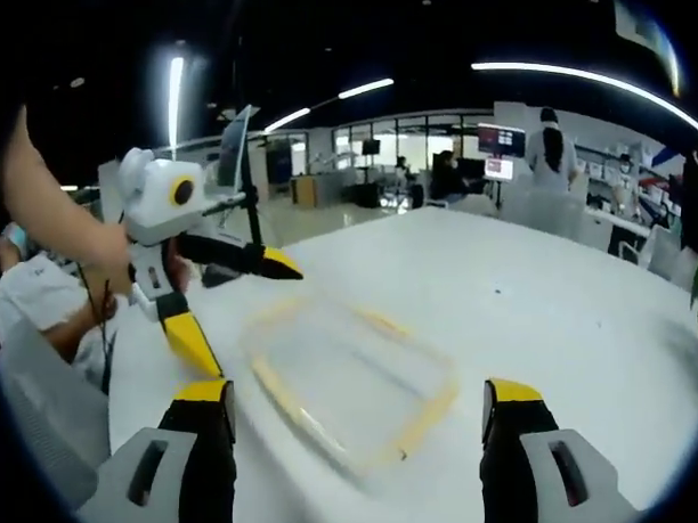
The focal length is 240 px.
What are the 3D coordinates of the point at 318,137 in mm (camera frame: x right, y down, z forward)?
(-765, -3087, 5408)

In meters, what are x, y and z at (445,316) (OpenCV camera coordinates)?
(0.140, 0.079, 0.325)

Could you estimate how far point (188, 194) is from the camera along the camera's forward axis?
176 millimetres

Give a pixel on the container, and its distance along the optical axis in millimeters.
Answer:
(352, 377), 238 millimeters

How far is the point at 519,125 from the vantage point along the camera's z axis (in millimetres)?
3578

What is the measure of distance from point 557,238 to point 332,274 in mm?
826

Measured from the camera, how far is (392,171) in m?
4.856

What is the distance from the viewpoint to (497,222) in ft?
2.695

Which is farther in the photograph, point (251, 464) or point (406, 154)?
point (406, 154)

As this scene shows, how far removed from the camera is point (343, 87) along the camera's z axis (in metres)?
4.152

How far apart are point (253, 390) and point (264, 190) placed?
18.754 feet

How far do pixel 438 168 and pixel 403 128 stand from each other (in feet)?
10.218

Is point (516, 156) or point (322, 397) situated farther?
point (516, 156)

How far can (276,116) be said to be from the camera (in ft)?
16.431

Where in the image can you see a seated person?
(39, 291)

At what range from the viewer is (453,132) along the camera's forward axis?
14.941 feet

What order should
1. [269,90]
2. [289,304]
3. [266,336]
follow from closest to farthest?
[266,336]
[289,304]
[269,90]

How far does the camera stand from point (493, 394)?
0.079 meters

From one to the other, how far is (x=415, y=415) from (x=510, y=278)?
0.363m
